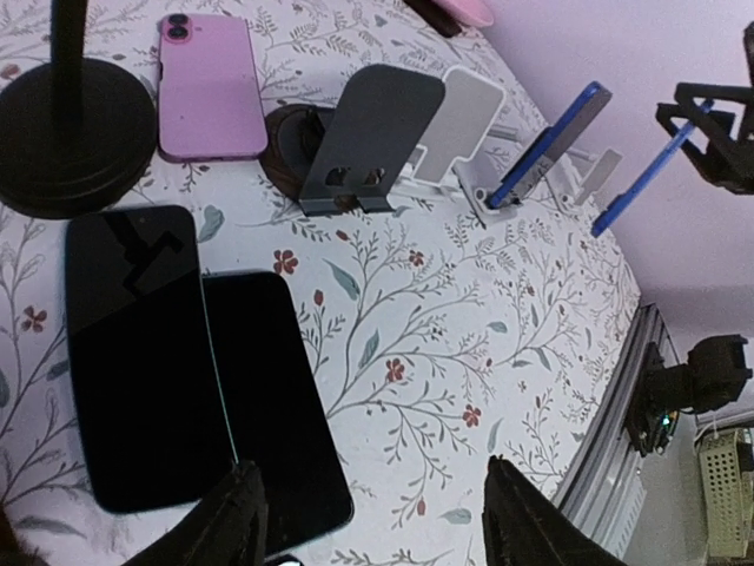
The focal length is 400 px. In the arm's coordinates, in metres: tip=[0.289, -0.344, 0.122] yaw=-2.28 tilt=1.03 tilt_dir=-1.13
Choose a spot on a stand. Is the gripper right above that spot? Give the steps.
Stand: at (77, 117)
Where the gripper would land: (246, 465)
Error right in the picture ≈ -0.133 m
Error up in the picture ≈ 0.156 m
Picture right, in the arm's axes = (cos(yaw), sin(yaw)) = (cos(-2.28), sin(-2.28)) = (-0.651, -0.759)
Picture up, in the arm's axes = (-sin(yaw), cos(yaw)) = (0.759, -0.651)
Move = error right · picture right + error up · picture up = -0.133 · (-0.651, -0.759) + 0.156 · (0.759, -0.651) = (0.205, -0.001) m
New position = tip + move = (0.289, -0.344) + (0.205, -0.001) = (0.494, -0.345) m
Length of the move = √(0.205² + (-0.001)²) = 0.205 m
Lined up (within 0.02 m)? 0.205 ≥ 0.02, so no
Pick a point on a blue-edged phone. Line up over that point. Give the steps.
Blue-edged phone: at (556, 138)
Where the gripper would land: (246, 465)
Error right in the picture ≈ 0.175 m
Error up in the picture ≈ 0.228 m
Picture right, in the arm's axes = (cos(yaw), sin(yaw)) = (cos(-2.28), sin(-2.28)) = (-0.651, -0.759)
Picture up, in the arm's axes = (-sin(yaw), cos(yaw)) = (0.759, -0.651)
Move = error right · picture right + error up · picture up = 0.175 · (-0.651, -0.759) + 0.228 · (0.759, -0.651) = (0.059, -0.281) m
New position = tip + move = (0.289, -0.344) + (0.059, -0.281) = (0.348, -0.625) m
Length of the move = √(0.059² + (-0.281)²) = 0.287 m
Lined up before moving (within 0.02 m)? 0.287 ≥ 0.02, so no
